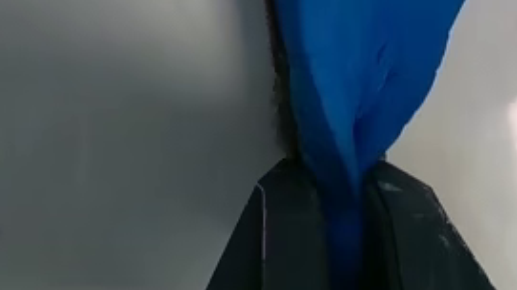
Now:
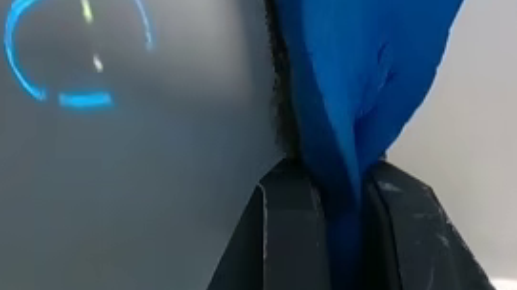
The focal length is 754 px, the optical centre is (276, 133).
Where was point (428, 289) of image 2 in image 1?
on the gripper
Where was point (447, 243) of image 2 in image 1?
on the gripper
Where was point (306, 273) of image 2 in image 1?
on the gripper
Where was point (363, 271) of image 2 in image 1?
on the gripper
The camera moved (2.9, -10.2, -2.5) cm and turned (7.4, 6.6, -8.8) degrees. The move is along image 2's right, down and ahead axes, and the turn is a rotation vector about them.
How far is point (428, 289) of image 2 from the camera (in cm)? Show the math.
Match in image 1: it moves with the camera, so can't triangulate
Depth by eye ≈ 8.9 cm
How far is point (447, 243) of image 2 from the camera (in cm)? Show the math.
Match in image 1: it moves with the camera, so can't triangulate
Depth by eye ≈ 9.8 cm
